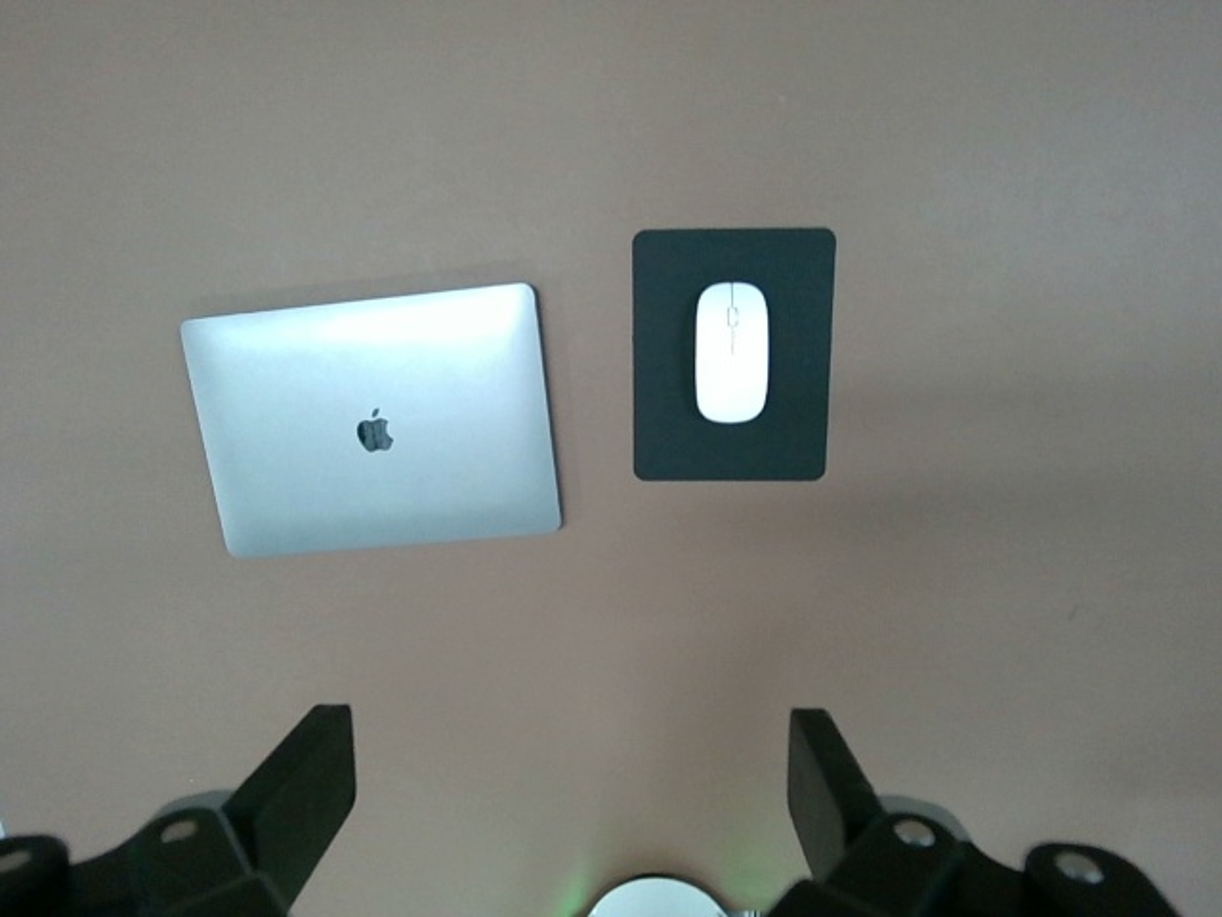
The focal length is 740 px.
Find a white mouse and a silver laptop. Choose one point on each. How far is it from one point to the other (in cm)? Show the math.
White mouse: at (732, 314), depth ≈ 59.3 cm
Silver laptop: at (375, 421), depth ≈ 63.5 cm
Offset in the image plane ≈ 31.1 cm
Depth offset = 63.5 − 59.3 = 4.2 cm
Distance = √(offset in the image plane² + depth offset²) = √(31.1² + 4.2²) = 31.4 cm
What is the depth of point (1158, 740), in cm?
67.7
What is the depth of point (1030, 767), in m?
0.69
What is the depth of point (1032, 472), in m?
0.63
